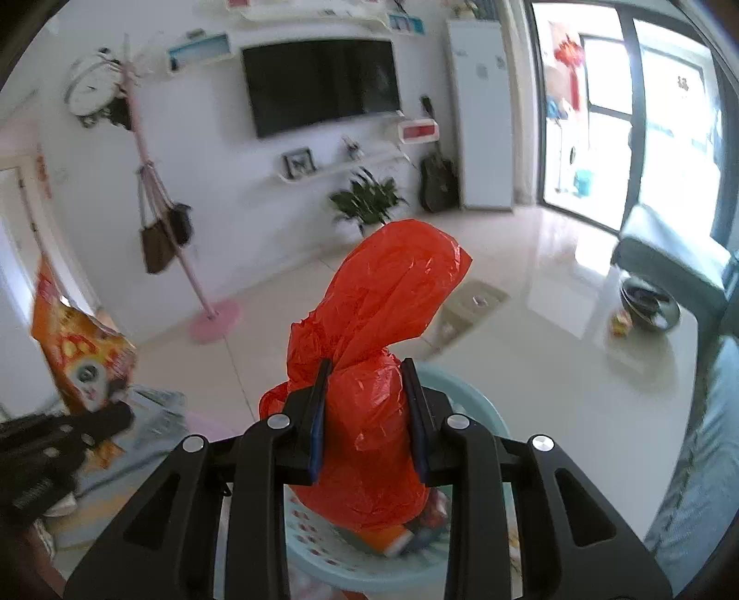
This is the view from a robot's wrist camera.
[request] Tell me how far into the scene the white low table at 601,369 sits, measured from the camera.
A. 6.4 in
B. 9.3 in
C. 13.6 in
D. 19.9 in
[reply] D.
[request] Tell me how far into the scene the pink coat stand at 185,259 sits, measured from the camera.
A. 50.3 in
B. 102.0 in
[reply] A.
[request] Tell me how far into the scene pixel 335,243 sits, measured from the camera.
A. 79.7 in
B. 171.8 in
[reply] A.
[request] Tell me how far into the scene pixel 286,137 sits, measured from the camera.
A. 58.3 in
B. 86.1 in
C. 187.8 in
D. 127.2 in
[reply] A.
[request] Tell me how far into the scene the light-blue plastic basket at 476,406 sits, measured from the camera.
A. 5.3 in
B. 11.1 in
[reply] B.
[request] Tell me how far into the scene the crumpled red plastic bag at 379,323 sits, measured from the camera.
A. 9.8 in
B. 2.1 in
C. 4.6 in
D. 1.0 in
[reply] C.
